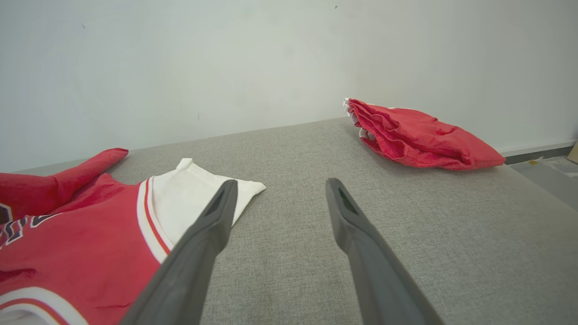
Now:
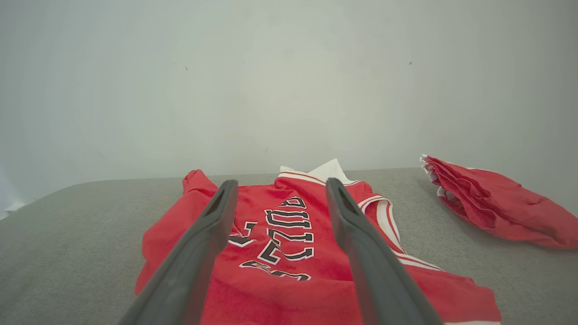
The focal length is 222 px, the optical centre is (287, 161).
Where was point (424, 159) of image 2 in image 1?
[346, 102]
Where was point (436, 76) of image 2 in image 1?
[362, 21]
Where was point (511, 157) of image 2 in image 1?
[436, 100]
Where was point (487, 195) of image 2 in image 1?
[397, 125]
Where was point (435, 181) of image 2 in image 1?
[357, 123]
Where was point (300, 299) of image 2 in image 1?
hidden
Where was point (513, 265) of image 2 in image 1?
[422, 190]
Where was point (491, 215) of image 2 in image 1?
[401, 145]
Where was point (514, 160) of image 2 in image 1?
[438, 103]
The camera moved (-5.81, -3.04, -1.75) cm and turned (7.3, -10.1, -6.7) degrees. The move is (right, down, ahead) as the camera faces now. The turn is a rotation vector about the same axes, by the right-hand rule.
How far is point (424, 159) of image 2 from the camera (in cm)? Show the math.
In image 1: (346, 102)
Lens distortion: small
With the camera's turn undone = (346, 102) rotated by (-7.3, 10.1, 6.7) degrees = (394, 138)
Shift in x = 394 - 424 = -30 px
Pixels from centre = 394 - 287 = 107 px
Depth = (focal length · move right - pixels from centre · move ahead) / shift = (222 · (-5.81) - 107 · (-1.75)) / (-30) = (-1289.82 - (-187.25)) / (-30) = -1102.57 / (-30) = 36.8 cm
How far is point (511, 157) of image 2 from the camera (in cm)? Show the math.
In image 1: (436, 100)
Lens distortion: too large to triangulate
Depth ≈ 56.6 cm
